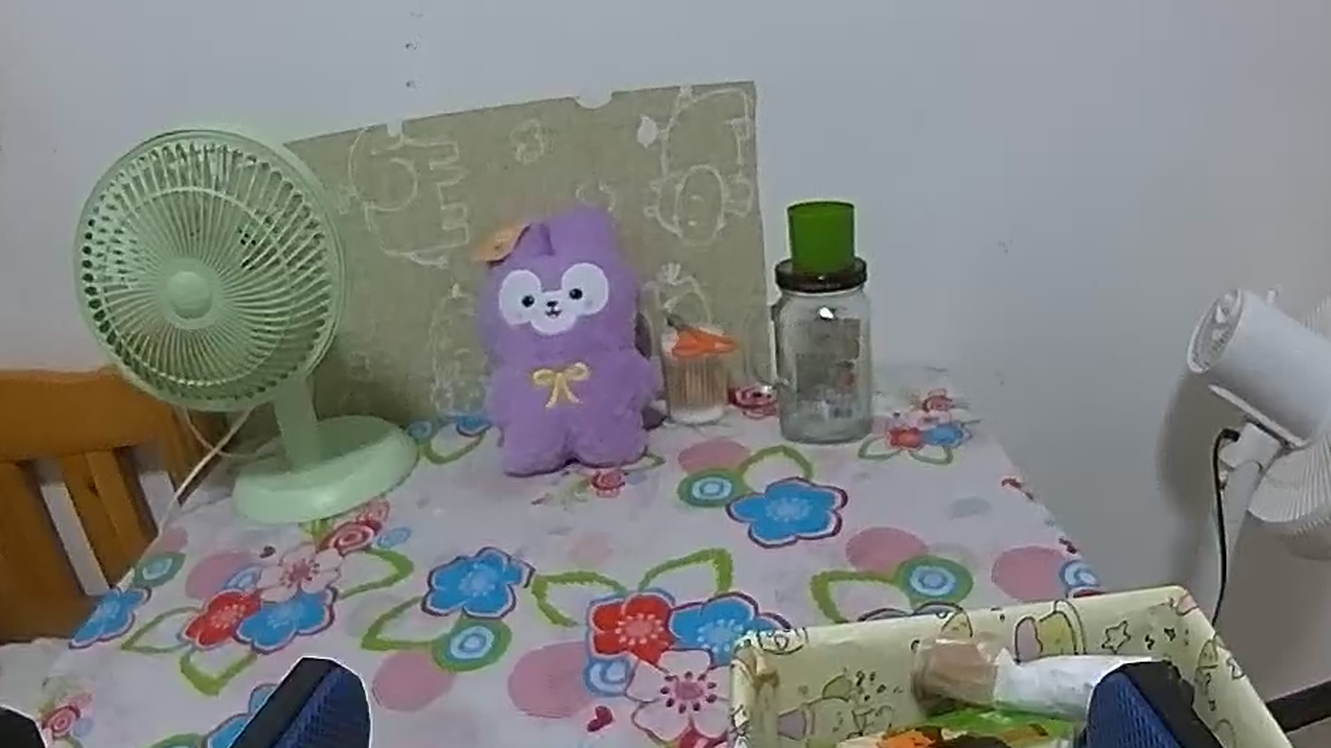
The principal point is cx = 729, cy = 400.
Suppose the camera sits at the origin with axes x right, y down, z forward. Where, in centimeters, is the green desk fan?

(-35.1, -11.9, 51.0)

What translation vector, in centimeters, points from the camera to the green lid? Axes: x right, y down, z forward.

(7.2, -14.6, 64.4)

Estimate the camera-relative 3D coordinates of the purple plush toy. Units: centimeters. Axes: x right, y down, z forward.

(-12.1, -3.2, 67.7)

